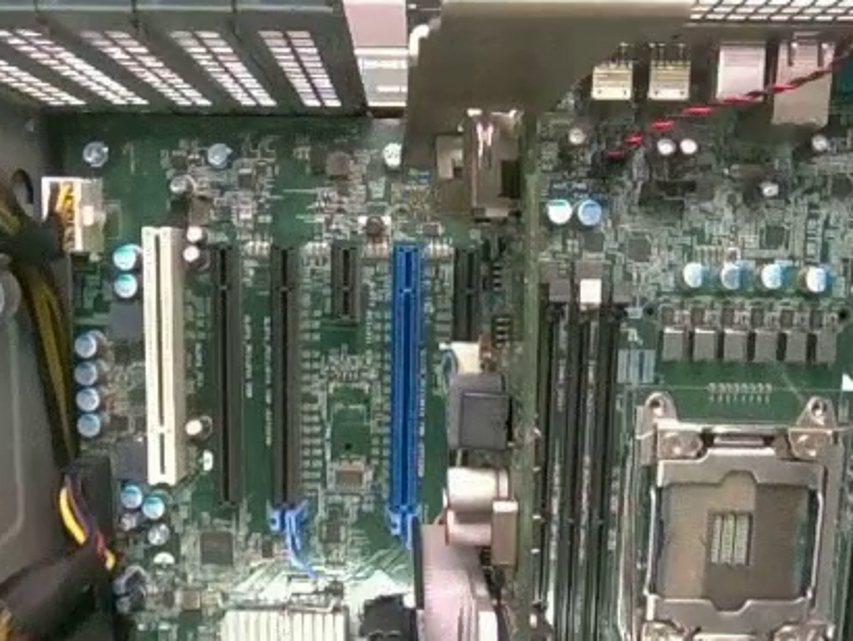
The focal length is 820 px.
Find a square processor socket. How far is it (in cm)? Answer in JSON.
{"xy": [733, 502], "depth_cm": 28.7}
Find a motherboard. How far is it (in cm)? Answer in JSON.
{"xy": [710, 298], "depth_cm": 27.9}
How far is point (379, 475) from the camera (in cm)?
29.0
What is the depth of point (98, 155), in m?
0.28
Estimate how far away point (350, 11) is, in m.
0.17
